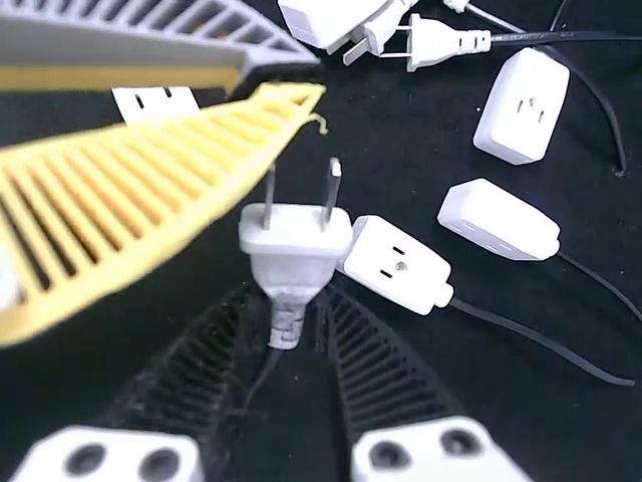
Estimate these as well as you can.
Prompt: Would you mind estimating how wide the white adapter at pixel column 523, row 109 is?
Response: ~3.3 cm

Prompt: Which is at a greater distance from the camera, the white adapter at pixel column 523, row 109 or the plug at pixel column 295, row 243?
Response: the white adapter

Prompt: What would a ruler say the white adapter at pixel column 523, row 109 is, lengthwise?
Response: ~5.3 cm

